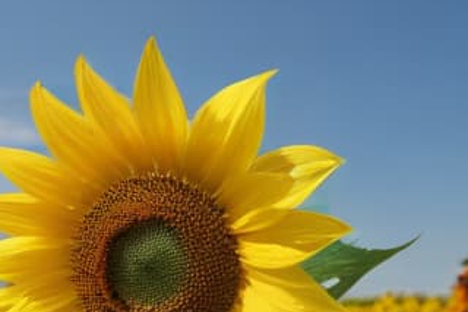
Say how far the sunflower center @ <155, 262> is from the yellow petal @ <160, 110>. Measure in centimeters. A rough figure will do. 8 centimetres
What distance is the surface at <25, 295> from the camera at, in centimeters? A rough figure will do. 58 centimetres
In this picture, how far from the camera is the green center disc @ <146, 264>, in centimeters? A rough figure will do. 58 centimetres
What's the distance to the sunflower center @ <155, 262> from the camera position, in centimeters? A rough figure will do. 58 centimetres
